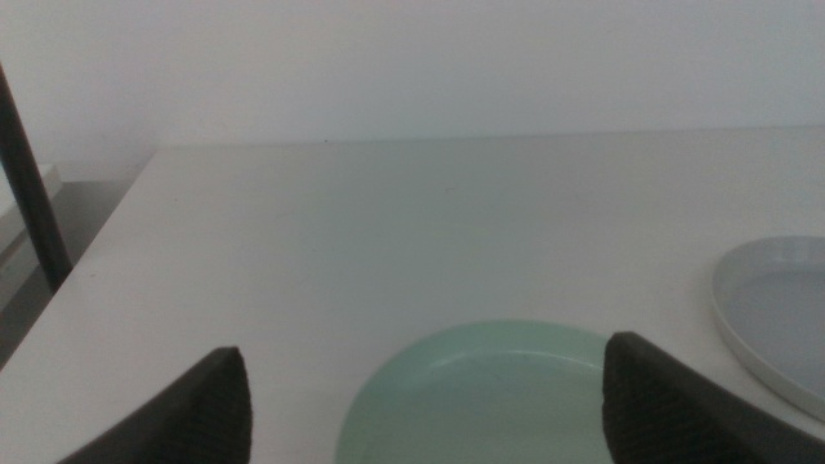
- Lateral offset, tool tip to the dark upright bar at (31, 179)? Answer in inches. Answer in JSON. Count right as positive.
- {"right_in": -10.7}
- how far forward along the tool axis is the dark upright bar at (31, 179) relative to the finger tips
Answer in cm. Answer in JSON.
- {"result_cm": 30.0}
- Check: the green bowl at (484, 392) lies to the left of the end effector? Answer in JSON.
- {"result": false}
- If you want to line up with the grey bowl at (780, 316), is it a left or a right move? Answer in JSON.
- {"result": "right"}
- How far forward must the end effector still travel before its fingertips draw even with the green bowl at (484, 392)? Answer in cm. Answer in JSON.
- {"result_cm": 16.1}
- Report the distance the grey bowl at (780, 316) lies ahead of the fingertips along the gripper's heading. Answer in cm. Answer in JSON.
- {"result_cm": 22.2}
